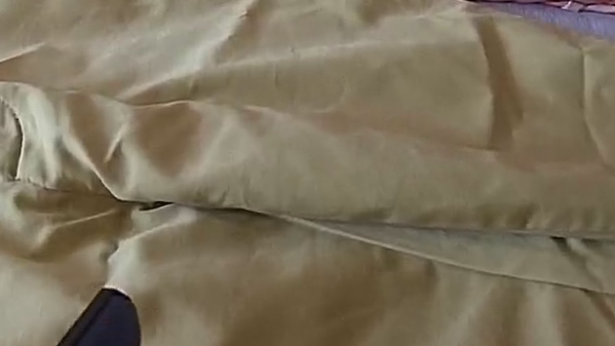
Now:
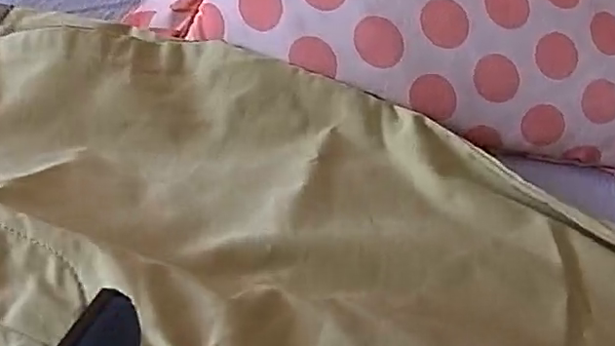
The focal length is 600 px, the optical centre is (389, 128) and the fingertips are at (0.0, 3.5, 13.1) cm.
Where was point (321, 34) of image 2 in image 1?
out of view
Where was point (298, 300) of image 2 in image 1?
[205, 106]
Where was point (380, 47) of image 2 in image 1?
out of view
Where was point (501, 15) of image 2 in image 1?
out of view
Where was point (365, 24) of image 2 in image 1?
out of view
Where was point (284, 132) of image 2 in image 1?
[217, 1]
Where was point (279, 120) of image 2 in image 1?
out of view
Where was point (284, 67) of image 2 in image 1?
out of view
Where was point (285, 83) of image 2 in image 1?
out of view
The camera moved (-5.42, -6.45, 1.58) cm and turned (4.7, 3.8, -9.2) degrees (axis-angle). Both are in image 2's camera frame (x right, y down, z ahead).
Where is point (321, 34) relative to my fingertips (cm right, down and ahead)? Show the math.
Same point in image 1: out of view, so can't triangulate
Depth ≈ 32.7 cm
Right of the camera = (x - centre x) · depth / focal length = (321 - 389) · 32.7 / 600 = -3.7 cm
Down from the camera = (y - centre y) · depth / focal length = (34 - 128) · 32.7 / 600 = -5.1 cm
From the fingertips = (right, down, depth) - fingertips = (-3.7, -5.1, 32.7) - (0.0, 3.5, 13.1) = (-3.7, -8.6, 19.6) cm
Would the fingertips close on that exact spot? no
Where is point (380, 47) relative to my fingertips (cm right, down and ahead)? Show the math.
Same point in image 1: out of view, so can't triangulate
Depth ≈ 32.9 cm
Right of the camera = (x - centre x) · depth / focal length = (380 - 389) · 32.9 / 600 = -0.5 cm
Down from the camera = (y - centre y) · depth / focal length = (47 - 128) · 32.9 / 600 = -4.4 cm
From the fingertips = (right, down, depth) - fingertips = (-0.5, -4.4, 32.9) - (0.0, 3.5, 13.1) = (-0.5, -7.9, 19.8) cm
Would the fingertips close on that exact spot? no
